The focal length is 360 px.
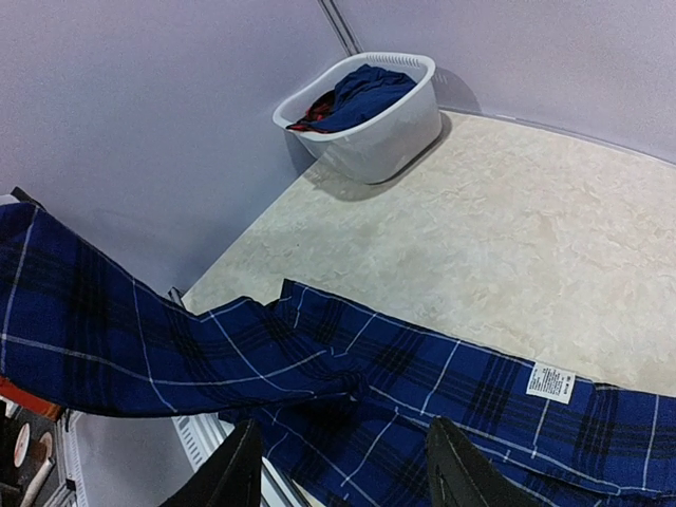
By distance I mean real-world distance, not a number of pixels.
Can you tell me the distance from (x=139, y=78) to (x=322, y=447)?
2.340ft

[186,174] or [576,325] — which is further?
[186,174]

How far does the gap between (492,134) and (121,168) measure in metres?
0.74

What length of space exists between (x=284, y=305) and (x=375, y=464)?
0.927 ft

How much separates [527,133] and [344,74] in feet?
1.53

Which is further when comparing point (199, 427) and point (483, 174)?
point (483, 174)

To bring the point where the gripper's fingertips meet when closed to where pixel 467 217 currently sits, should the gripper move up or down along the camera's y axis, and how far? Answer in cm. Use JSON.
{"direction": "up", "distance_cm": 10.7}

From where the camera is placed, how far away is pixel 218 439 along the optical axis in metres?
0.49

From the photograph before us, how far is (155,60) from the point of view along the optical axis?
0.58m

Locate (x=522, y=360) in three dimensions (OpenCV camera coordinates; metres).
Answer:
(0.202, 0.120, 0.352)

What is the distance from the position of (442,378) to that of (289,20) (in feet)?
2.60

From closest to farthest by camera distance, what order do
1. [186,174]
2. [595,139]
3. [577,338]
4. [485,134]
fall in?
[577,338] → [595,139] → [485,134] → [186,174]

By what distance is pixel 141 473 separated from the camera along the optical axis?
1.654ft

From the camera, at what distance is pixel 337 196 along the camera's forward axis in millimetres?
721

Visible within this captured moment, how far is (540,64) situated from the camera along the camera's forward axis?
49.6 centimetres

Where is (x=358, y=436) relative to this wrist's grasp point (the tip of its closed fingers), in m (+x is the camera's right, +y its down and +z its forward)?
(0.020, 0.159, 0.284)

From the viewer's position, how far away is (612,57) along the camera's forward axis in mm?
378

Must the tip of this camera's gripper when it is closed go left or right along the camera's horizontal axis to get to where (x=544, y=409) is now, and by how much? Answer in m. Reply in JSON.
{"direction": "right", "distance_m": 0.210}

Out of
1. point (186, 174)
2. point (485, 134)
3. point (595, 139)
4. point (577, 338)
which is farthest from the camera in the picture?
point (186, 174)

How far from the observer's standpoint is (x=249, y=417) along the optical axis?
0.46m

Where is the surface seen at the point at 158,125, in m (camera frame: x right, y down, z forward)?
(-0.371, -0.260, 0.645)

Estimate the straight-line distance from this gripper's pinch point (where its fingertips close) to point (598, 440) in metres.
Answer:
0.33

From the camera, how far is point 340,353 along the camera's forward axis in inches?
18.31

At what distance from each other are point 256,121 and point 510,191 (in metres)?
0.57

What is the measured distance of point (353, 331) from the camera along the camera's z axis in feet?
1.58

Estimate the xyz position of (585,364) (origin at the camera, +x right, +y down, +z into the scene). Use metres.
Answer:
(0.276, 0.127, 0.327)

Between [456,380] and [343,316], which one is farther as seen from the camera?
[343,316]
